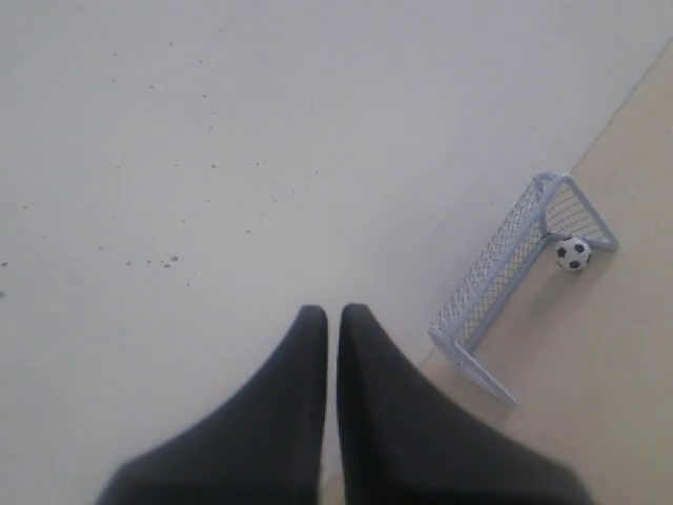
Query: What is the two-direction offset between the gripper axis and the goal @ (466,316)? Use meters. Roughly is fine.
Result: 0.12 to the right, then 0.16 down
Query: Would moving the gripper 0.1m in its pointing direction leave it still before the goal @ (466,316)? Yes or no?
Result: Yes.
